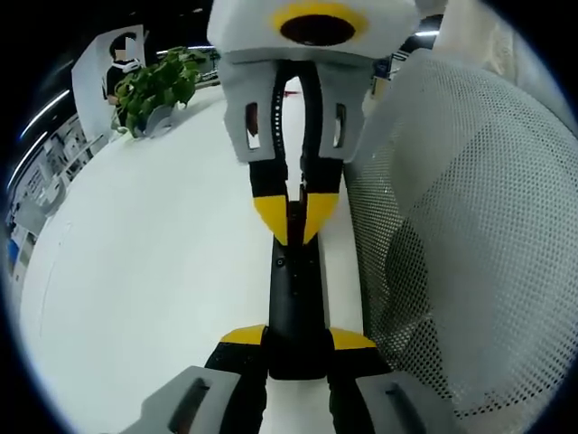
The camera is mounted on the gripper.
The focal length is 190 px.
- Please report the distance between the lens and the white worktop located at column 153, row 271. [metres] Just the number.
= 0.144
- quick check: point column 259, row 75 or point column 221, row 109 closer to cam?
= point column 259, row 75
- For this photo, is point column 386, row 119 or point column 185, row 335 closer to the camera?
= point column 185, row 335
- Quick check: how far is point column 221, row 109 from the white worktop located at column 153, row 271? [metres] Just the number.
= 0.526
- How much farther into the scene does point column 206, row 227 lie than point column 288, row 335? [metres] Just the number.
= 0.074
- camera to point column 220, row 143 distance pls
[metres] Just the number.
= 0.298
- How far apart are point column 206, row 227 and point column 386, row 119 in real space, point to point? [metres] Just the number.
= 0.235
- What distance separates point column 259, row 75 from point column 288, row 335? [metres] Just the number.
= 0.145
